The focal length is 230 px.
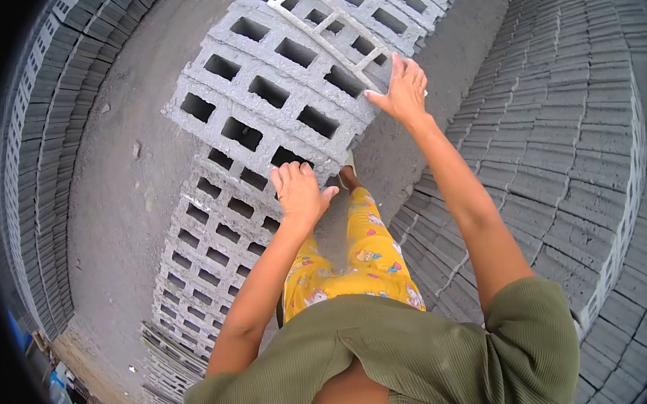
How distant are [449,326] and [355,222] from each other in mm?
507

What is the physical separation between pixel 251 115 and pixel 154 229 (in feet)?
4.019

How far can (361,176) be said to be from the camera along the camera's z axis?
1.155 meters

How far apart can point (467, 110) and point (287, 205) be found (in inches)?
45.13

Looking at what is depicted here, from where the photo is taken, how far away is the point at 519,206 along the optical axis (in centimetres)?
51.2

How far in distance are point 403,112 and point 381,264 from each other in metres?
0.335

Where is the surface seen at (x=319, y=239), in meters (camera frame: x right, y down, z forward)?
(-0.020, 0.199, 1.227)

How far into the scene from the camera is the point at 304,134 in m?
0.431

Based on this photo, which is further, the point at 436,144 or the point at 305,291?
the point at 305,291

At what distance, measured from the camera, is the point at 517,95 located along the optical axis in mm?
667

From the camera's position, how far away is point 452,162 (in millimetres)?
306

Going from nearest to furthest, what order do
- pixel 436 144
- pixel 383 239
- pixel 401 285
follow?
pixel 436 144 → pixel 401 285 → pixel 383 239

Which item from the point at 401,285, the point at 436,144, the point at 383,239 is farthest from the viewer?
the point at 383,239

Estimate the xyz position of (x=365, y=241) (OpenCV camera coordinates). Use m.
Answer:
(0.107, 0.102, 0.585)

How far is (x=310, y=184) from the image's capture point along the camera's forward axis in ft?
1.286

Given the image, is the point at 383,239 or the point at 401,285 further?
the point at 383,239

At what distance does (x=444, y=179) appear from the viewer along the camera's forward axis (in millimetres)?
317

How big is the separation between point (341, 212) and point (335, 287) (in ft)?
2.688

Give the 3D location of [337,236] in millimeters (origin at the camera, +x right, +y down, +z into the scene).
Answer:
(71, 182, 1234)

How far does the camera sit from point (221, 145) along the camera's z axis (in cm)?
41.6

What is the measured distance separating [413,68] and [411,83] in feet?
0.111

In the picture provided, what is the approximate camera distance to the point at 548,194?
409 mm
